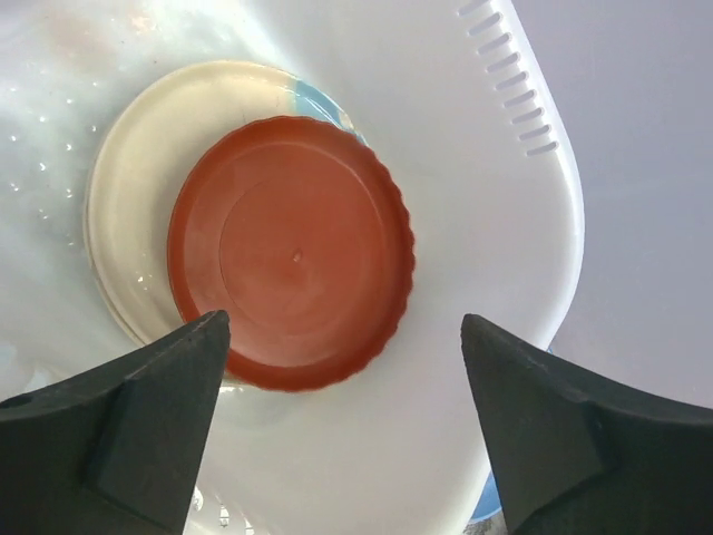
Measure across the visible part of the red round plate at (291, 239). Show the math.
Physical size ≈ 16.5 cm
Edges: (206, 152), (379, 352)
Apparent size = √((379 − 206)² + (352 − 152)²) = 264 px
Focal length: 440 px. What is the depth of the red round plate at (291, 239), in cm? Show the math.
Depth = focal length × physical size / apparent size = 440 × 16.5 / 264 = 27.5 cm
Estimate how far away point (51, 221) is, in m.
0.238
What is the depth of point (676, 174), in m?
0.299
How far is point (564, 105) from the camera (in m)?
0.308
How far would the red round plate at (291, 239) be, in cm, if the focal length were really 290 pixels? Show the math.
Depth = focal length × physical size / apparent size = 290 × 16.5 / 264 = 18.1 cm
